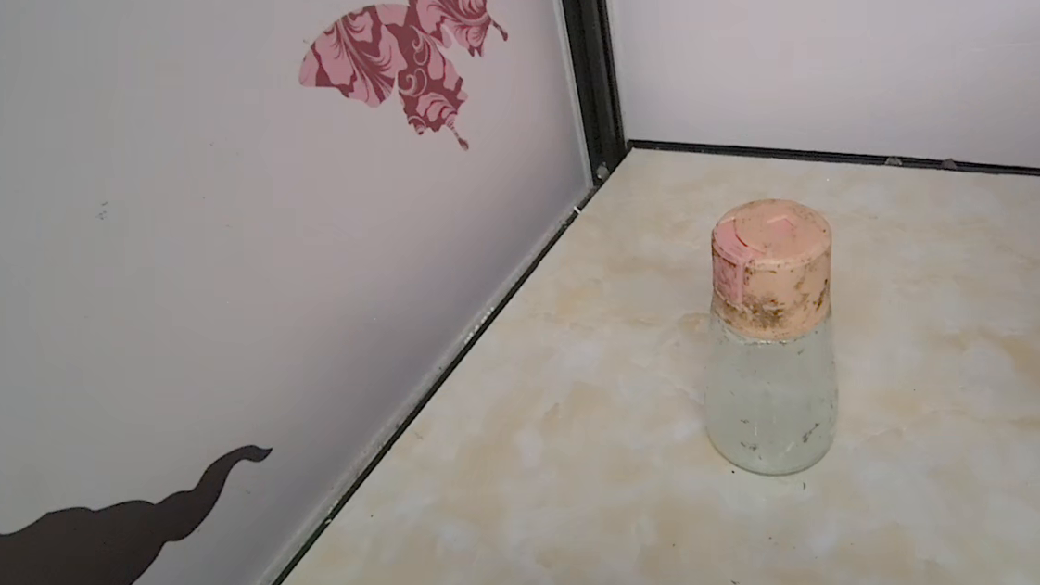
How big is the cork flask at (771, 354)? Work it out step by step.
True size ≈ 11.6 cm
Edge pixels: (771, 199), (771, 475)
Size in pixels = 475 - 199 = 276 px
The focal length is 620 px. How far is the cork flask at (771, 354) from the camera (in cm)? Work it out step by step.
Distance from the camera = focal length · true size / size in pixels = 620 · 11.6 / 276 = 26.1 cm
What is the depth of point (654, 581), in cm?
26.0
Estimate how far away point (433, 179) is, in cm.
43.3
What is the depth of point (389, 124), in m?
0.392
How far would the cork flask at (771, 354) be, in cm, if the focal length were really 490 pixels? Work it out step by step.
Distance from the camera = focal length · true size / size in pixels = 490 · 11.6 / 276 = 20.6 cm
